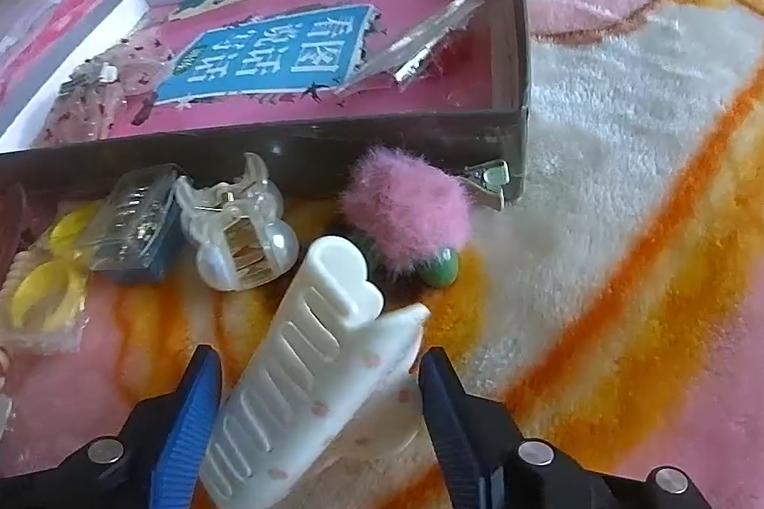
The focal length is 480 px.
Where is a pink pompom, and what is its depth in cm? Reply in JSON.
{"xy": [400, 200], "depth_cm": 13.4}
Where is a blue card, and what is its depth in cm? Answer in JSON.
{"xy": [299, 51], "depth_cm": 24.3}
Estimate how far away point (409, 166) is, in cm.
13.8
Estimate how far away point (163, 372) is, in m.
0.16
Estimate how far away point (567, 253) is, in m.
0.14
